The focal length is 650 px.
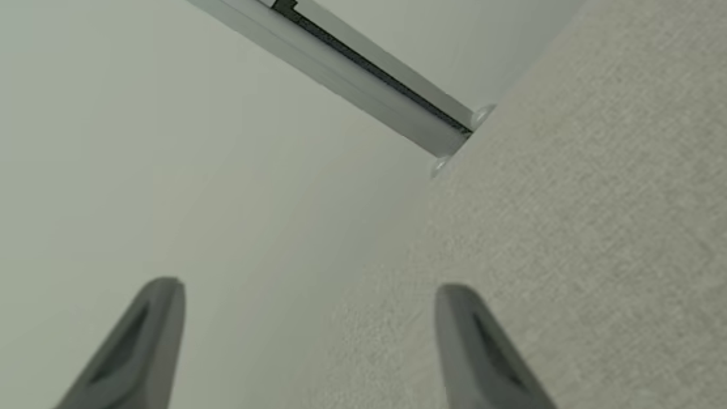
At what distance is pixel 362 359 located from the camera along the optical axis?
361mm

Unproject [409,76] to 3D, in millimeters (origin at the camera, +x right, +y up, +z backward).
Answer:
(46, 132, -685)

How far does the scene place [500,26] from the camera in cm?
66.5

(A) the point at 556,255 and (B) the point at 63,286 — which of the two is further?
(B) the point at 63,286

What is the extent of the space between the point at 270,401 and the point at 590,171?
290 millimetres

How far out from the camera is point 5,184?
0.720 metres

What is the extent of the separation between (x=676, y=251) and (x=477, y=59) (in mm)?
493

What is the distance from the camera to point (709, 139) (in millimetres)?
231

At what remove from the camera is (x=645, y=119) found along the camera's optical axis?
26.6cm

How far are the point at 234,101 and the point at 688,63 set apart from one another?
499mm

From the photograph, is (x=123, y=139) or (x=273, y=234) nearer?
(x=123, y=139)

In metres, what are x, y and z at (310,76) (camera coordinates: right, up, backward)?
(-0.056, 0.132, -0.677)

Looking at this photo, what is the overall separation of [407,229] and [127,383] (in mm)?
343

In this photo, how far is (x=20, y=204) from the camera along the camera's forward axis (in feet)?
2.407

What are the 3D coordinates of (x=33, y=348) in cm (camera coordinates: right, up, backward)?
(-46.2, -19.9, -85.0)

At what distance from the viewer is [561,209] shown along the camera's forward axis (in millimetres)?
281

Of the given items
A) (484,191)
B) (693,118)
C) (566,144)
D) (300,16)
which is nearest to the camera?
(693,118)

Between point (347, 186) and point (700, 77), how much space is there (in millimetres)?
511

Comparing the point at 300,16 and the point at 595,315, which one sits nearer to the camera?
the point at 595,315

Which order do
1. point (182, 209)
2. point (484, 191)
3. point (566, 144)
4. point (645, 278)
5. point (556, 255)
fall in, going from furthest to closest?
point (182, 209) → point (484, 191) → point (566, 144) → point (556, 255) → point (645, 278)

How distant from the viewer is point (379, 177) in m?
0.738

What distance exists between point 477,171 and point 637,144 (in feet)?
0.414

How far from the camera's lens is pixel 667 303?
0.678ft
